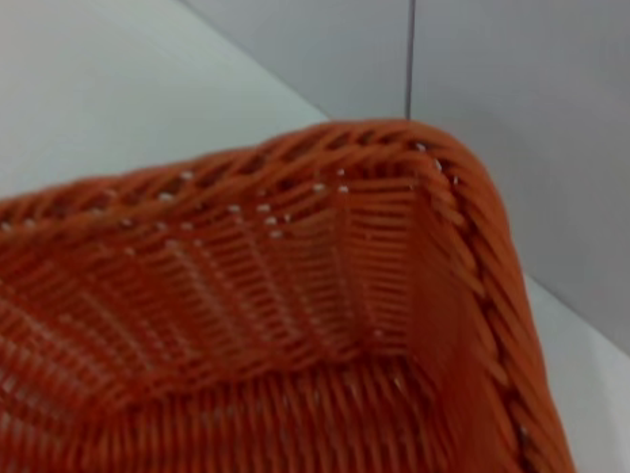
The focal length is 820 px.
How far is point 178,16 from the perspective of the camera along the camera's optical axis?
0.460m

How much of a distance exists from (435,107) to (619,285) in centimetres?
9.9

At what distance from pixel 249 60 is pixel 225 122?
0.042m

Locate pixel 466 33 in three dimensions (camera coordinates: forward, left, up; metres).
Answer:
(0.283, -0.052, 0.070)

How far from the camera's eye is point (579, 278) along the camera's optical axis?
0.335 metres

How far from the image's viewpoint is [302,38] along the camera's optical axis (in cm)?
37.6

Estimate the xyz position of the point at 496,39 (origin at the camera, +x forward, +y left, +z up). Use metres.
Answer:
(0.273, -0.060, 0.065)

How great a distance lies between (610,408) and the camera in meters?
0.341

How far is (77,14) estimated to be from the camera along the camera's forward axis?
470mm

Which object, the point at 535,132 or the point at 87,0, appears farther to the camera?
the point at 87,0

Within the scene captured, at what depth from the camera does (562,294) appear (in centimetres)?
35.5

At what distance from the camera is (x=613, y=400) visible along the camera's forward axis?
0.343 meters

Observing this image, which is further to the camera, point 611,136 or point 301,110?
point 301,110

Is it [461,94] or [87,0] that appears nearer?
[461,94]

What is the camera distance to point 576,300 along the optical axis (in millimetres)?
350

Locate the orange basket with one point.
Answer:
(294, 357)

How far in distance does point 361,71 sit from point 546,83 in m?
0.106

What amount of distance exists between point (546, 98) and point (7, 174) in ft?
0.875
